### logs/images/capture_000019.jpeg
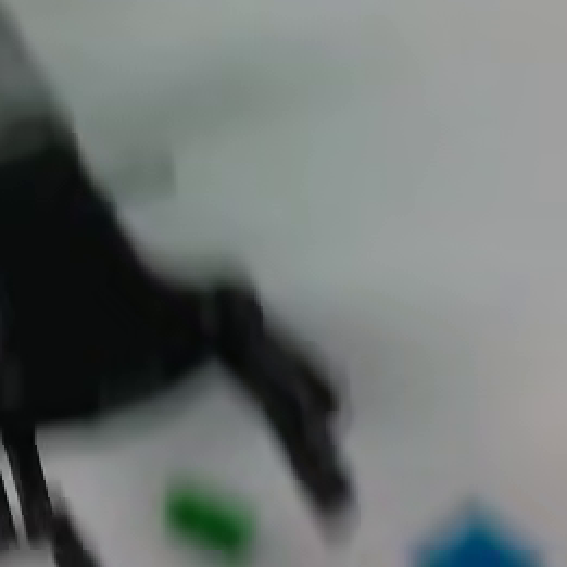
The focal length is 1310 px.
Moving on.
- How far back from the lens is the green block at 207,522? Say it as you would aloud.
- forty-five centimetres
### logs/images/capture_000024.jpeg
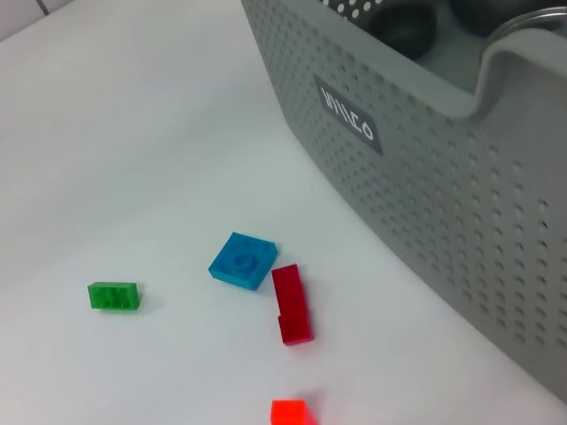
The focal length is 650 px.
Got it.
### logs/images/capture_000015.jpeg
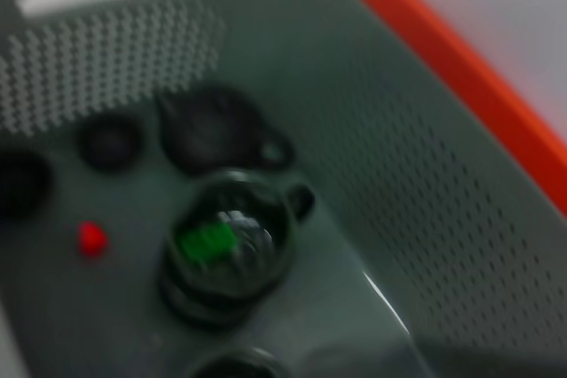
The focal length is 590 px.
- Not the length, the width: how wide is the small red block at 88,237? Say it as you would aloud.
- two centimetres
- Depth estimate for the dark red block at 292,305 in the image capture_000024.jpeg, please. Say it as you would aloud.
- thirty-seven centimetres
